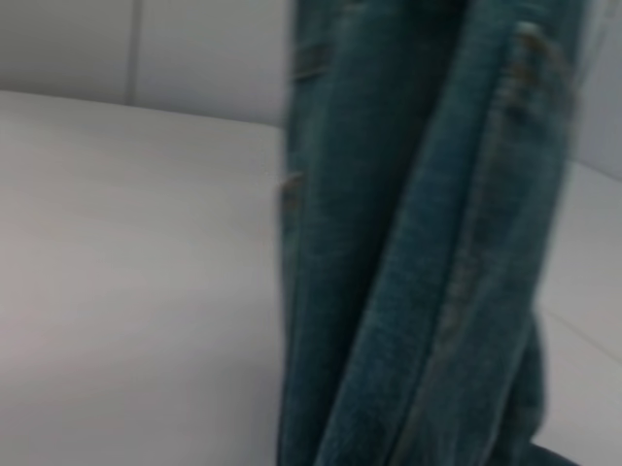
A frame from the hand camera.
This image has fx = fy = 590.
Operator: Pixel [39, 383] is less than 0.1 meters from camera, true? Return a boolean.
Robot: false
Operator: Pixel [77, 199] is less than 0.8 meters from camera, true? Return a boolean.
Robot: true
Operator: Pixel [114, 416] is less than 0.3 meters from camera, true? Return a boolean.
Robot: true
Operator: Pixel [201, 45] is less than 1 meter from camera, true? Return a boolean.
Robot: true
